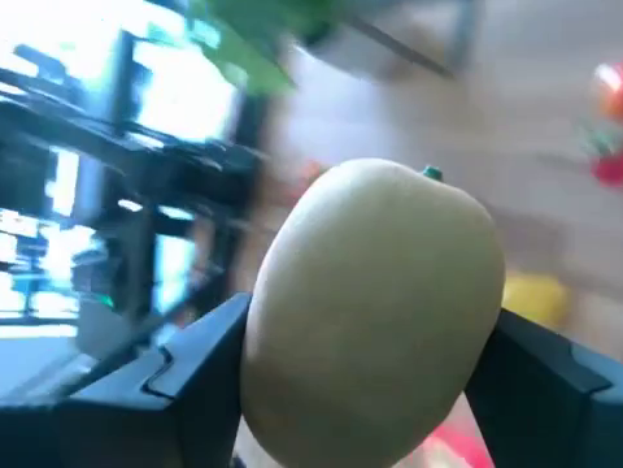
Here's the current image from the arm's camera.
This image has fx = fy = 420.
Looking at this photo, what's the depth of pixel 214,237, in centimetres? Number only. 66.5
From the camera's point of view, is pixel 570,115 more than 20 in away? no
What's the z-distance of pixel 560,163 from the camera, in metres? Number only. 0.291
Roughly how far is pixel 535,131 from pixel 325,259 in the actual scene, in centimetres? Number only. 29.6
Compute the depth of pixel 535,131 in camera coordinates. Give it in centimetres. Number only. 30.8
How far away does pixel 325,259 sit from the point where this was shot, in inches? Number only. 3.0
